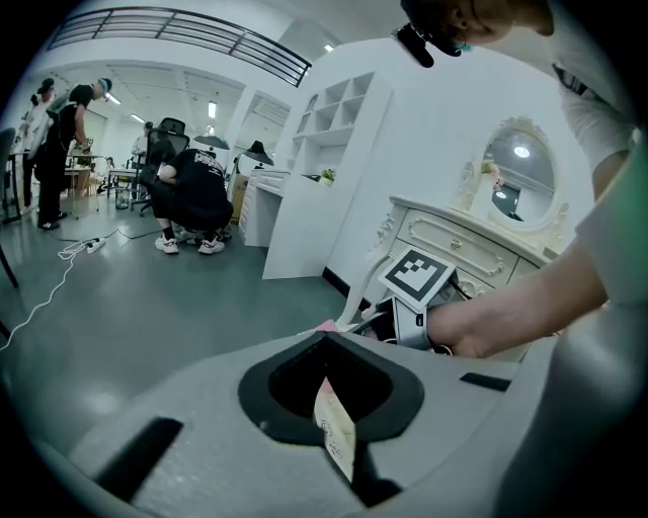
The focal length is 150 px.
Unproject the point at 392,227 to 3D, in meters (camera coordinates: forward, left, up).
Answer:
(0.558, -0.267, 0.115)

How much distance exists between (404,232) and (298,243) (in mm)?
759

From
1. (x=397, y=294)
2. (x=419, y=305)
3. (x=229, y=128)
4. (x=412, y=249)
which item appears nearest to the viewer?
(x=419, y=305)

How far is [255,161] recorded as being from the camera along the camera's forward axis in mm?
1898

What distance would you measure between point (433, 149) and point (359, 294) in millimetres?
1027

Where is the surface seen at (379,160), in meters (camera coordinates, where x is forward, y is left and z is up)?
(1.028, -0.429, 0.746)

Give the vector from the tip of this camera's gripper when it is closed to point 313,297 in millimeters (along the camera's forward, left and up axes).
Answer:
(967, 83, -248)

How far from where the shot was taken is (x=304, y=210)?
3.294 feet

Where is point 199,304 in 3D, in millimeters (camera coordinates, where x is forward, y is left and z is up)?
(642, 639, -247)

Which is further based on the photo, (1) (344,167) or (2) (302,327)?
(1) (344,167)

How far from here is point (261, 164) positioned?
1959 millimetres

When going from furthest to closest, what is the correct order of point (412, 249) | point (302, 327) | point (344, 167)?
point (344, 167), point (302, 327), point (412, 249)

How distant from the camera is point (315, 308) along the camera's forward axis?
977 mm

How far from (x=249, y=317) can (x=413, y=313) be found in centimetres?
79.7

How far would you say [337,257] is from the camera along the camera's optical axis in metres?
1.331

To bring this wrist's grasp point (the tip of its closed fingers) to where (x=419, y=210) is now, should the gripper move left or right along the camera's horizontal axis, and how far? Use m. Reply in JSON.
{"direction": "right", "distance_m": 0.325}

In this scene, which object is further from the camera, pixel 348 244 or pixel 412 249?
pixel 348 244

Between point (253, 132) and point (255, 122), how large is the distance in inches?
28.41

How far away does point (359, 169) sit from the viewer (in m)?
1.106

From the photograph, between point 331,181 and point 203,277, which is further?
point 331,181

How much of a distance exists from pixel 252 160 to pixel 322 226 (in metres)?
1.699

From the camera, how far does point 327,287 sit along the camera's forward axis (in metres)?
1.273

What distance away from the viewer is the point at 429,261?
14.9 centimetres

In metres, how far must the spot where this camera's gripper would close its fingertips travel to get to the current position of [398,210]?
0.563

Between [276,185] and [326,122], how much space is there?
45.36 inches

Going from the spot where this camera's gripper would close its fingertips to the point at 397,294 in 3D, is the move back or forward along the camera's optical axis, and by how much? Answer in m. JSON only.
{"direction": "forward", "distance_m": 0.037}

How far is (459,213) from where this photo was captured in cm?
37.0
